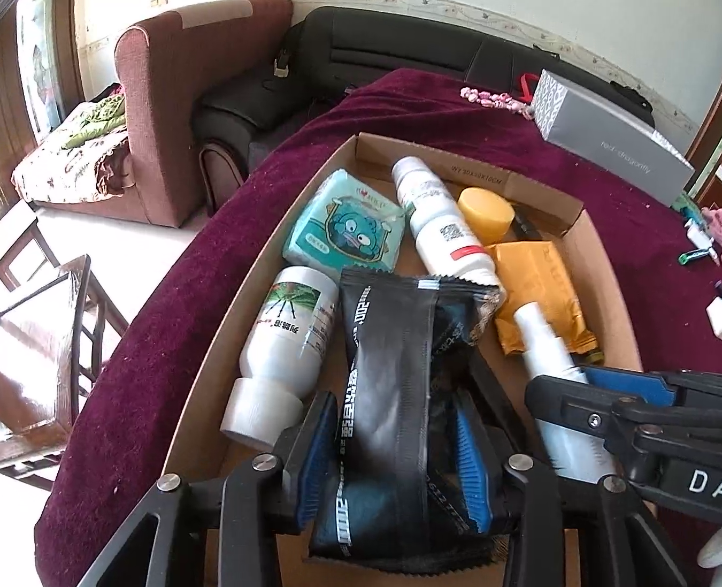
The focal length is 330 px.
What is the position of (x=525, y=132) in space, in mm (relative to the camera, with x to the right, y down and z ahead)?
(240, -248, 406)

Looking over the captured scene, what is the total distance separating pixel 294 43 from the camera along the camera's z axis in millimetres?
1153

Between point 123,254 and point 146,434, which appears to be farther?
point 123,254

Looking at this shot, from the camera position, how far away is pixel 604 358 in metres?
0.16

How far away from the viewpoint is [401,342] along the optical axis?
0.356 ft

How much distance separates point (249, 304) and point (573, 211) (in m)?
0.25

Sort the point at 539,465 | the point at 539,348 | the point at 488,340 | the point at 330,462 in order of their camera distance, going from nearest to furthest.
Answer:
the point at 539,465 < the point at 330,462 < the point at 539,348 < the point at 488,340

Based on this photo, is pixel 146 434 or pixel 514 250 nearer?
pixel 146 434

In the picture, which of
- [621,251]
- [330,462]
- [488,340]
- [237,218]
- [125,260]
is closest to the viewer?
[330,462]

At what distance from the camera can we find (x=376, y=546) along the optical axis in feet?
0.26

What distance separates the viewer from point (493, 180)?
9.25 inches

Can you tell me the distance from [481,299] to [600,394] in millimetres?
60

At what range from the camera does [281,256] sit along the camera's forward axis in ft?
0.51

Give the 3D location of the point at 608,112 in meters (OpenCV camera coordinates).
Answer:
(0.351, -0.278, 0.322)

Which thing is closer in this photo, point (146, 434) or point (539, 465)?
point (539, 465)

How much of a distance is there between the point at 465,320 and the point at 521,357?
6.8 cm

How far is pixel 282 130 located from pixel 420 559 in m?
1.23

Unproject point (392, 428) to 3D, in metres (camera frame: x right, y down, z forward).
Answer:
(0.009, 0.041, 0.094)

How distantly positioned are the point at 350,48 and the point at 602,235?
1.38m

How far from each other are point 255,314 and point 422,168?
6.13 inches

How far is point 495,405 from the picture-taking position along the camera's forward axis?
0.414 feet

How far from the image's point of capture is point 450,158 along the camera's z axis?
0.23 metres

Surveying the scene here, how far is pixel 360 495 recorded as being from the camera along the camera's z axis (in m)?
0.09
